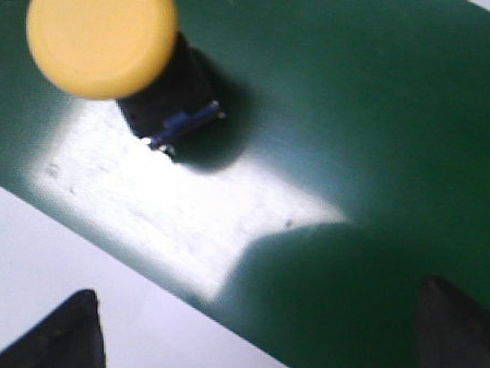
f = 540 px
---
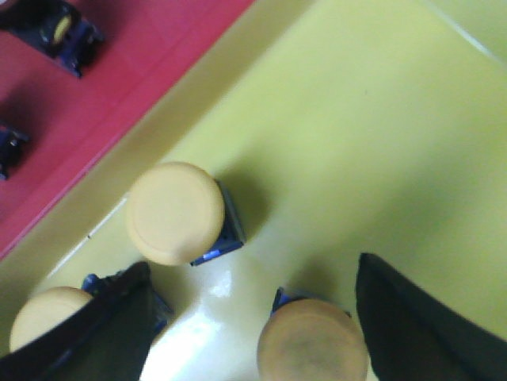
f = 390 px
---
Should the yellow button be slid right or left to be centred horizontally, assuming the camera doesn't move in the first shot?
right
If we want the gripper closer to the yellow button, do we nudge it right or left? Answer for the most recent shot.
left
